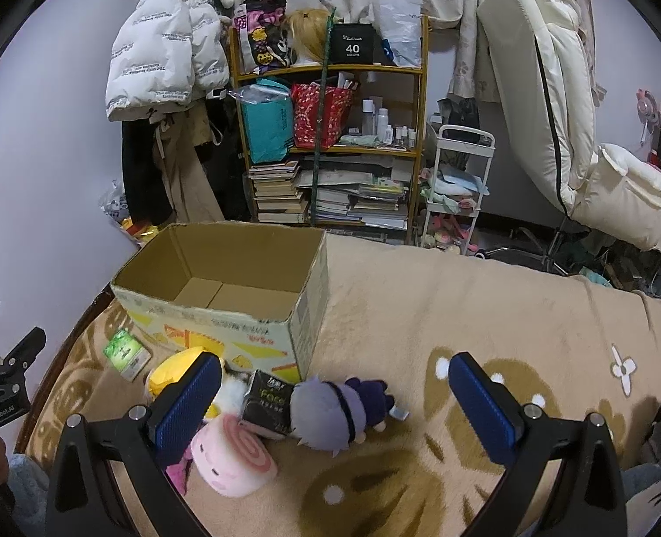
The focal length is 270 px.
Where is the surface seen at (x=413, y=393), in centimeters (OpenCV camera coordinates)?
(9.4, 14.1, 26.9)

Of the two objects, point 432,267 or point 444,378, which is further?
point 432,267

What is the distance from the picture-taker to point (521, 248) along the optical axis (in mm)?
1084

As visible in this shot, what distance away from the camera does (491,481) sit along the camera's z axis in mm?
176

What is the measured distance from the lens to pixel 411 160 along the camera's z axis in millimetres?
973

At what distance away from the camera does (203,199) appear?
1036 mm

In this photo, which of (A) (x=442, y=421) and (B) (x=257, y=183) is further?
(B) (x=257, y=183)

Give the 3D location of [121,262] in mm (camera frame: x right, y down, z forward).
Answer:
(-1031, -38, 1034)

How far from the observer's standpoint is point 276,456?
22.1cm

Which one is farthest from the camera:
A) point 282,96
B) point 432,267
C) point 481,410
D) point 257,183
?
point 257,183

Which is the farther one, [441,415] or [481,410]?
[441,415]

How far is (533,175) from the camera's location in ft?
2.112

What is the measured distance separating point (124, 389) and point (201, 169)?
0.925m

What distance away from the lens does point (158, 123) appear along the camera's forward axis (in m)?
0.751

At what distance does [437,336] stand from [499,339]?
9.5cm

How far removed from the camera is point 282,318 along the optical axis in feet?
1.163

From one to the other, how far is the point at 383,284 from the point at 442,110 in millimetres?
773

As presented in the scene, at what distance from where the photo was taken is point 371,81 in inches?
38.20

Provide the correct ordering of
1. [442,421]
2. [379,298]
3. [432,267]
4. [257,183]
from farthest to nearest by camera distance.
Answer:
[257,183]
[432,267]
[379,298]
[442,421]

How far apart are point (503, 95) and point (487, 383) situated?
3.635 feet

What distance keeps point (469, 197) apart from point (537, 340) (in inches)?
26.32

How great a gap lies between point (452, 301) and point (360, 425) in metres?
0.238

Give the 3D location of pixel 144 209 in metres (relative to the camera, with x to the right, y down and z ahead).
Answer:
(-0.754, -0.245, 0.878)
